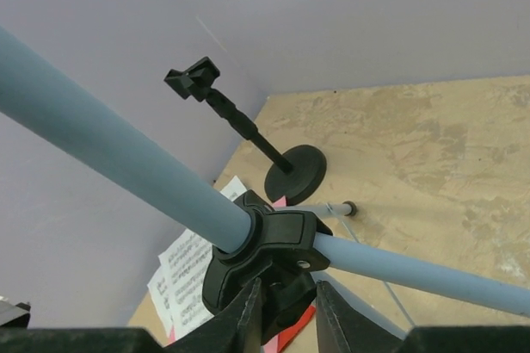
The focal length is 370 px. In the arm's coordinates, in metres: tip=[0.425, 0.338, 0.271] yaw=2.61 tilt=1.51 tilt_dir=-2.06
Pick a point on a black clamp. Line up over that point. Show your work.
Black clamp: pixel (268, 238)
Where the gripper would land: (289, 291)
Gap right in the image ≈ 0.000 m
Gap up in the image ≈ 0.018 m
Image right, in the arm's axes = (cos(yaw), sin(yaw)) = (cos(2.61), sin(2.61)) = (-0.862, 0.507)
Image up, in the arm's axes = (-sin(yaw), cos(yaw)) = (-0.507, -0.862)
Move = gap right · image right + gap up · image up = 0.000 · (-0.862, 0.507) + 0.018 · (-0.507, -0.862) = (-0.009, -0.016) m
Goal = tip + move = (0.425, 0.338) + (-0.009, -0.016) = (0.416, 0.322) m
Length of the move = √((-0.009)² + (-0.016)²) = 0.018 m
Lined up before moving (within 0.02 m)? 0.018 < 0.02, so yes
